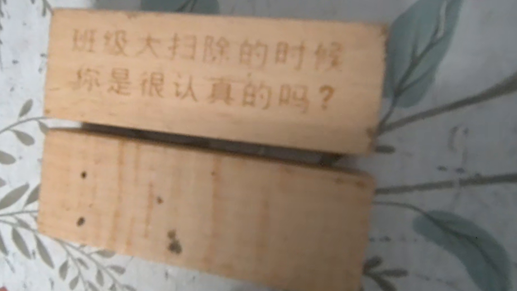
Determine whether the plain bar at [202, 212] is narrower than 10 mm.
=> no
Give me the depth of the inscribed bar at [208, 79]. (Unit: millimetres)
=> 80 mm
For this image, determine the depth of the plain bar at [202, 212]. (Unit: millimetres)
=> 82 mm
